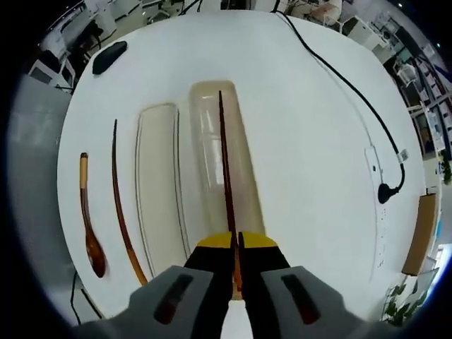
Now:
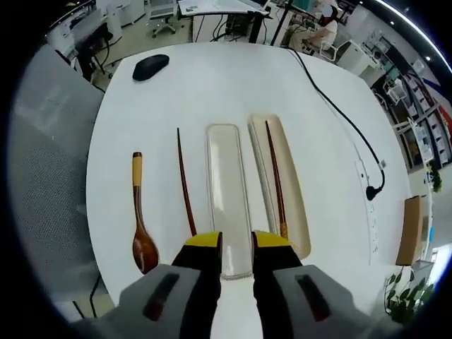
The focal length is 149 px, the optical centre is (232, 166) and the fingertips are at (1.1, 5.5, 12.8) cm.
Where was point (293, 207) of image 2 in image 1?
[247, 201]
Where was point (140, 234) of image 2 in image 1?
[88, 236]
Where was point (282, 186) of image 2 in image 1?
[233, 174]
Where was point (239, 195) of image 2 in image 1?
[167, 188]
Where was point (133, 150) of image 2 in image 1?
[83, 151]
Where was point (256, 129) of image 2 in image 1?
[201, 102]
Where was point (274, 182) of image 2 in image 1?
[222, 169]
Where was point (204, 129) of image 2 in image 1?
[140, 114]
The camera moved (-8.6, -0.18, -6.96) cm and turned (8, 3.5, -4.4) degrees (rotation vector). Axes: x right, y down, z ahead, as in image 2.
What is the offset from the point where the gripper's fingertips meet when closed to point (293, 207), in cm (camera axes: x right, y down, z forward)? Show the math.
Match in image 1: (247, 201)
Lens distortion: too large to triangulate
Estimated depth ≈ 21.7 cm
Right of the camera ≈ 9.7 cm
Down from the camera ≈ 6.5 cm
From the fingertips = (right, down, depth) - fingertips = (9.7, 6.5, 21.7) - (1.1, 5.5, 12.8) = (8.6, 1.0, 8.9) cm
Between the fingers? no
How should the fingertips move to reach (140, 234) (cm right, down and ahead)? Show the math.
Match in image 1: (88, 236)
Lens distortion: too large to triangulate
Estimated depth ≈ 16.6 cm
Right of the camera ≈ -13.0 cm
Down from the camera ≈ 9.7 cm
From the fingertips = (right, down, depth) - fingertips = (-13.0, 9.7, 16.6) - (1.1, 5.5, 12.8) = (-14.1, 4.2, 3.8) cm
Between the fingers? no
